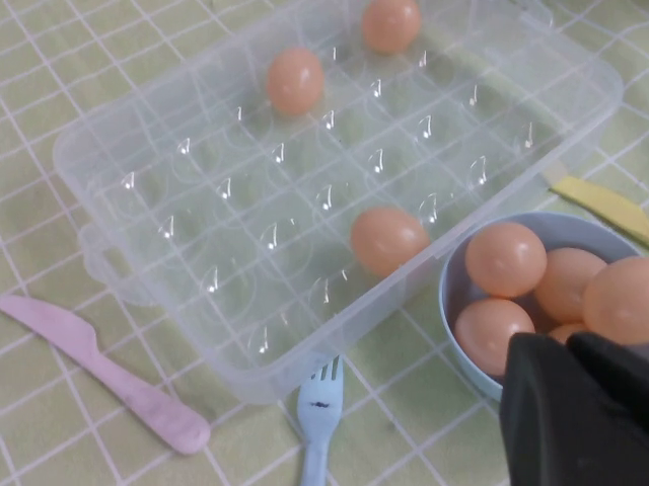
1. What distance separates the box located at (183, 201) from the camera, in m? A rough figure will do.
0.45 m
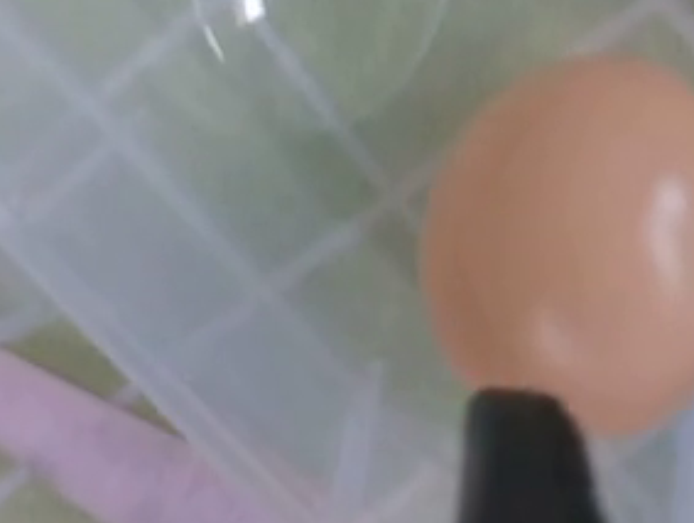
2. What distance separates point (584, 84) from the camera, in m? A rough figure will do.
0.19 m
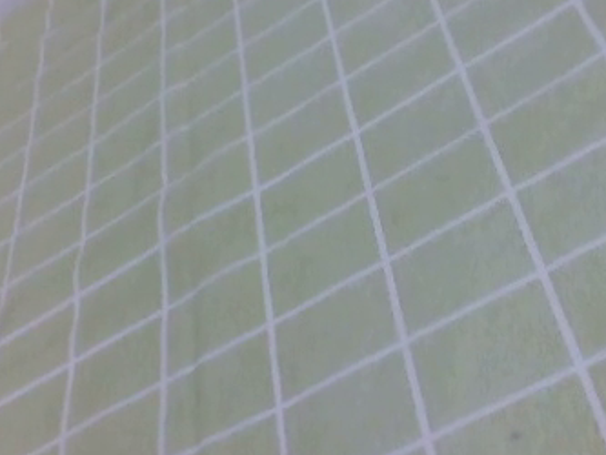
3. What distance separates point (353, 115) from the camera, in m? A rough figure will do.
0.45 m
